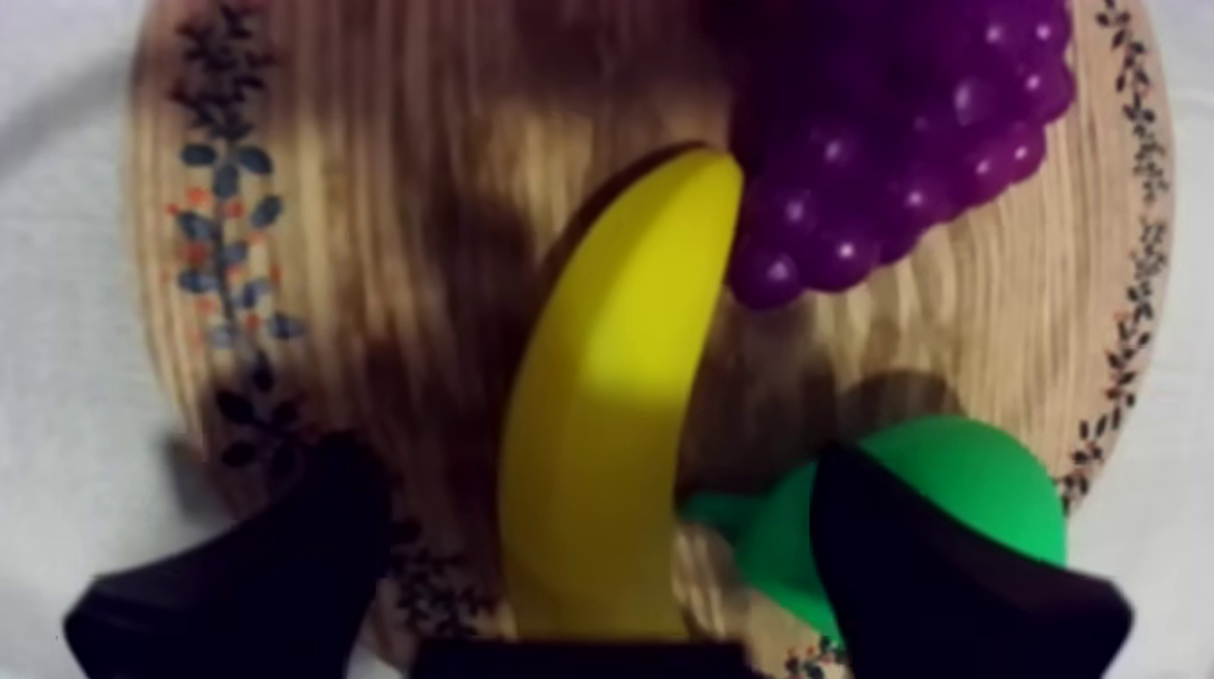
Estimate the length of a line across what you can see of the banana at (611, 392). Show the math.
Physical size ~ 3.0 cm
Edge pixels: (516, 382), (687, 401)
Apparent size = sqrt((687 - 516)**2 + (401 - 382)**2) = 172 px
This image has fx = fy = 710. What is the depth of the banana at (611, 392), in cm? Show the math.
Distance from the camera = focal length * physical size / apparent size = 710 * 3.0 / 172 = 12.4 cm
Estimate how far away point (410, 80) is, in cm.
12.5
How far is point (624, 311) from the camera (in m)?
0.12
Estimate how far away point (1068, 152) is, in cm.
17.9
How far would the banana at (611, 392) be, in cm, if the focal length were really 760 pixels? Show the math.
Distance from the camera = focal length * physical size / apparent size = 760 * 3.0 / 172 = 13.3 cm
